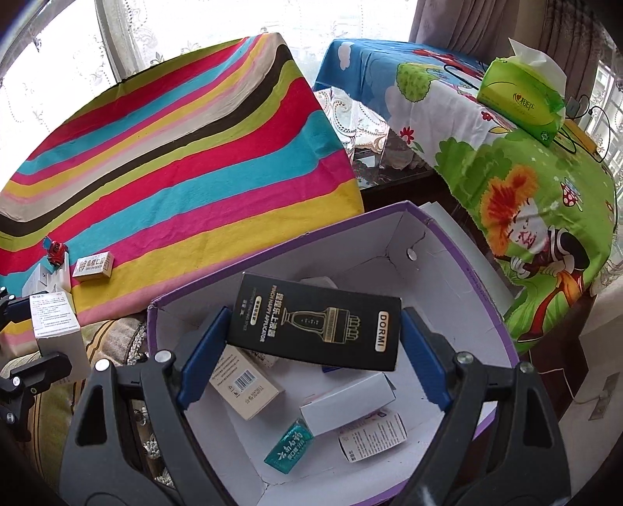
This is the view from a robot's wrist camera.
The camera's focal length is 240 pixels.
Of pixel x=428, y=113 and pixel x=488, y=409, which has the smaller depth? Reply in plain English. Of pixel x=428, y=113 and pixel x=488, y=409, nearest the camera position is pixel x=488, y=409.
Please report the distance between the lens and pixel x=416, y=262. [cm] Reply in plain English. From where the picture was taken, pixel x=416, y=262 is about 29.0 cm away.
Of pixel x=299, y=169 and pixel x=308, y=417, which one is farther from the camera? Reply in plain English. Between pixel x=308, y=417 and pixel x=299, y=169, the one lying at greater depth is pixel x=299, y=169.
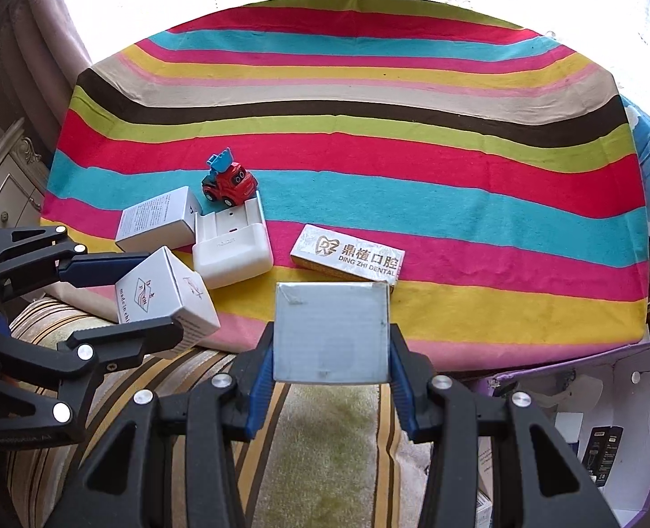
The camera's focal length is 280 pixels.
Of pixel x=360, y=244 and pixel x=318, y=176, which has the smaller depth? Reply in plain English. Of pixel x=360, y=244 and pixel x=318, y=176, nearest the camera position is pixel x=360, y=244.
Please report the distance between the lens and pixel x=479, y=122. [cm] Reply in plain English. From where the picture was taken, pixel x=479, y=122 is about 29.6 cm away.
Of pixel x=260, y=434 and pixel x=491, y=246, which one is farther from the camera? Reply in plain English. Between pixel x=491, y=246 and pixel x=260, y=434, the one lying at greater depth is pixel x=491, y=246.
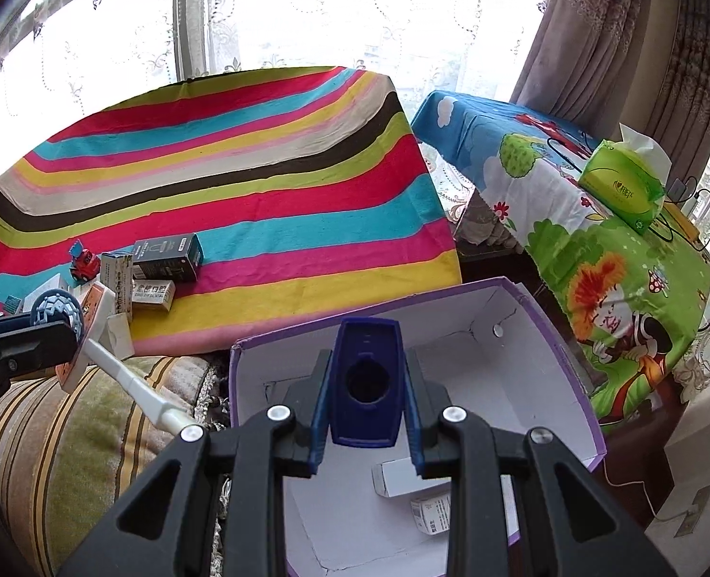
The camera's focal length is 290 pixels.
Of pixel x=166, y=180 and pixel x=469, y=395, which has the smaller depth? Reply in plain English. Of pixel x=166, y=180 and pixel x=469, y=395, nearest the camera position is pixel x=469, y=395.
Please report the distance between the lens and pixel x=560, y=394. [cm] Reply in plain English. From where the picture was taken, pixel x=560, y=394 is about 24.9 cm away.
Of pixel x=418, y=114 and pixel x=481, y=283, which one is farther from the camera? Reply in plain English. Between pixel x=481, y=283 and pixel x=418, y=114, the one lying at greater depth is pixel x=418, y=114.
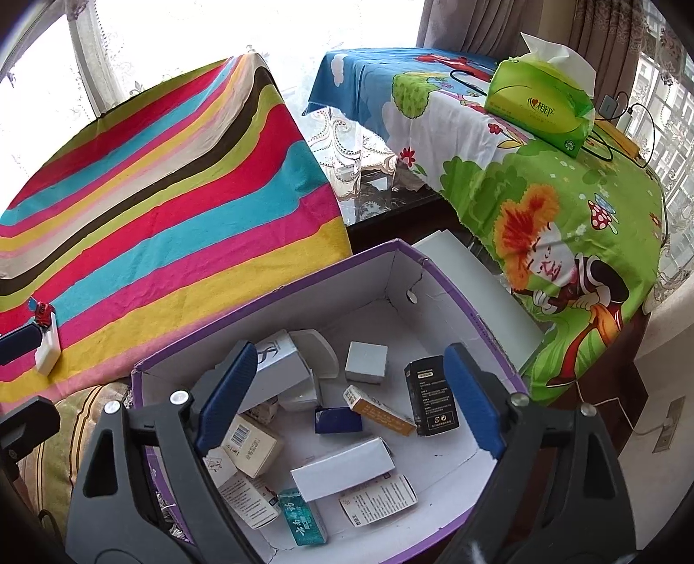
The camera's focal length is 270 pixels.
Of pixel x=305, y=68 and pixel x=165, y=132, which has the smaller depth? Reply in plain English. Of pixel x=305, y=68 and pixel x=165, y=132, nearest the camera position is pixel x=165, y=132.
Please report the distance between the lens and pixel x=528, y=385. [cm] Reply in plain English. From where the picture was taken, pixel x=528, y=385 is about 25.7 cm away.
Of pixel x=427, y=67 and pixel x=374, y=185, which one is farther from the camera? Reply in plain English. Between pixel x=374, y=185 and pixel x=427, y=67, the one lying at greater depth is pixel x=374, y=185.
